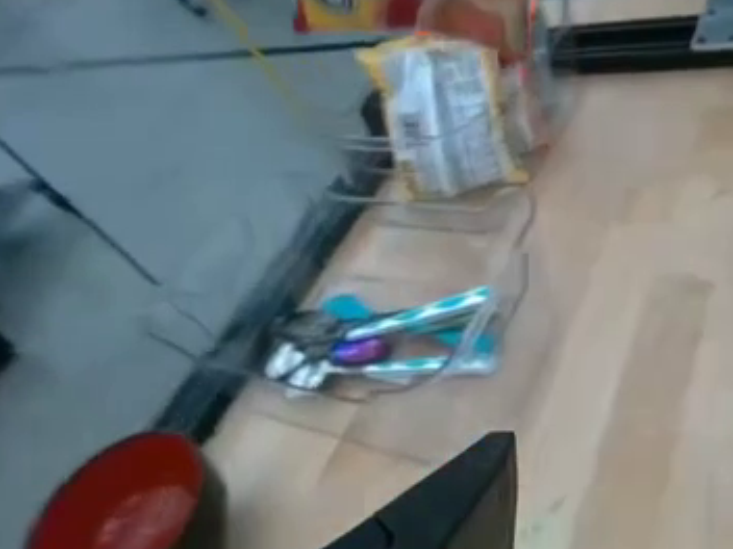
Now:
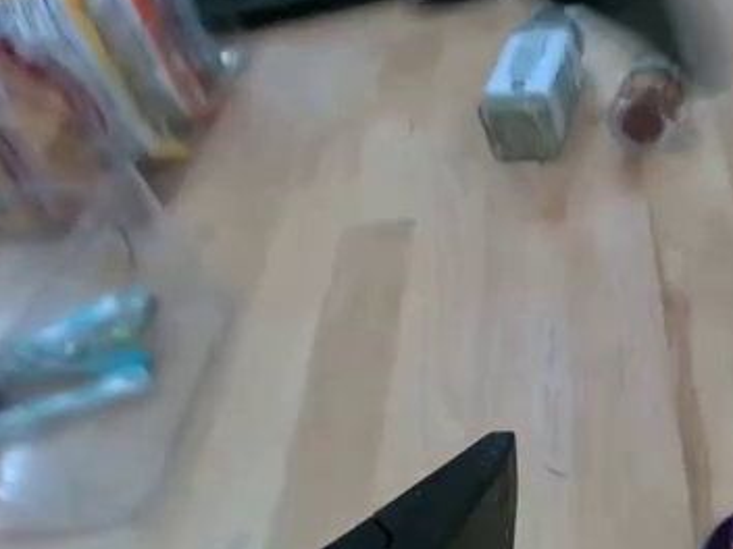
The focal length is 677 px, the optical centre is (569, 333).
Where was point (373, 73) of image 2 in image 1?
[687, 136]
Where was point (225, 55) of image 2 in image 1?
[562, 96]
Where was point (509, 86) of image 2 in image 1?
out of view
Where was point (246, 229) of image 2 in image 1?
[573, 255]
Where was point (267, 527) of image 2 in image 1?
[579, 501]
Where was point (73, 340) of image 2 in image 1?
[445, 318]
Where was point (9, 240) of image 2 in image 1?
[388, 220]
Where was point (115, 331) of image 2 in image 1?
[474, 318]
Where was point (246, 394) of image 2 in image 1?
[568, 393]
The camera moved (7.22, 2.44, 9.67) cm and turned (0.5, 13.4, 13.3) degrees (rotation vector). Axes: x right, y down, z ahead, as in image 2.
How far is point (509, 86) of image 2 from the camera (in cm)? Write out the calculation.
In image 1: out of view, so can't triangulate
Estimated depth ≈ 39.6 cm
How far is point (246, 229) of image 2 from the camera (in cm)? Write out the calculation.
In image 1: (573, 255)
Lens distortion: small
Without the rotation = (573, 255) rotated by (-0.5, -13.4, -13.3) degrees = (395, 279)
Parallax in x = 395 − 246 = 149 px
Pixels from centre = 395 − 569 = -174 px
Depth = (focal length × move right − pixels from centre × move ahead) / parallax = (677 × 7.22 − (-174) × 9.67) / 149 = (4887.94 − (-1682.58)) / 149 = 6570.52 / 149 = 44.1 cm
